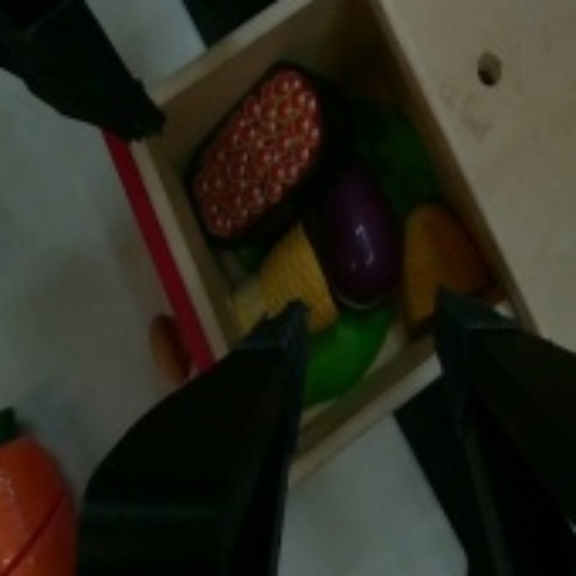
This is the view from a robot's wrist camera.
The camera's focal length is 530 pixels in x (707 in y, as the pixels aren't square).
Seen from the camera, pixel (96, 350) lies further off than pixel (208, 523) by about 20 cm.
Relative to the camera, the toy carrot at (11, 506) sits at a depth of 24 cm.
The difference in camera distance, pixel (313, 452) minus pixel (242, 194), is -5 cm.
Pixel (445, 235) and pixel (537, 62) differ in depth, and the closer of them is pixel (537, 62).
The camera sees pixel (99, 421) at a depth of 27 cm.
